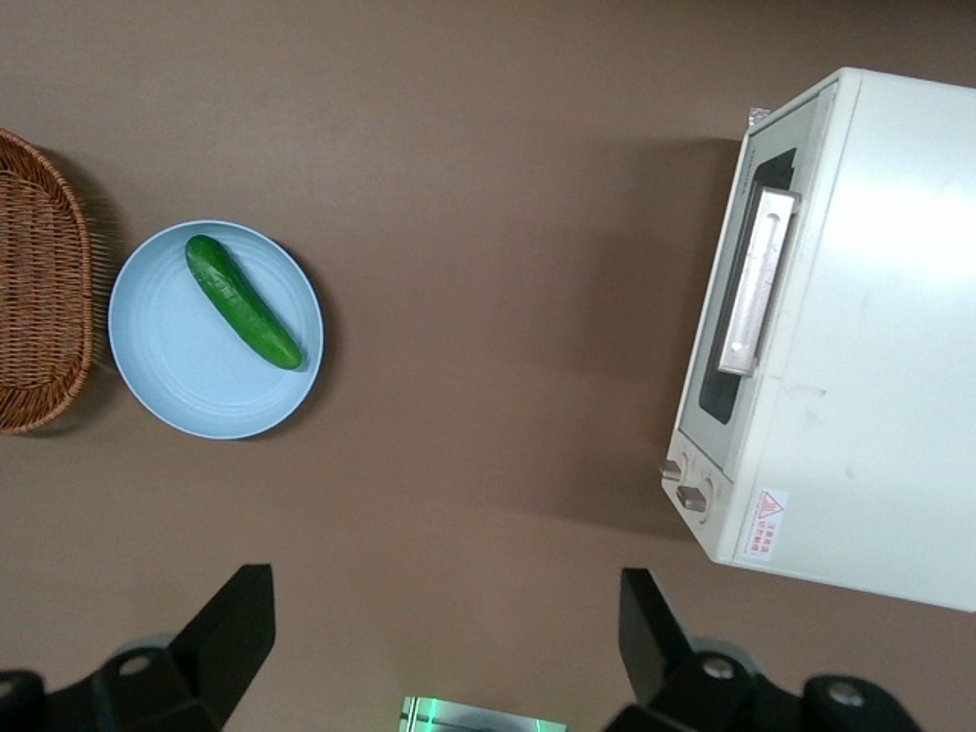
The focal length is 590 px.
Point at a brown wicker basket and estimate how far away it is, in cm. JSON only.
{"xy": [46, 247], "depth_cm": 61.8}
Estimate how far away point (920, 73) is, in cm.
57.1
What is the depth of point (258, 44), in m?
0.585
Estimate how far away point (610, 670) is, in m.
0.680
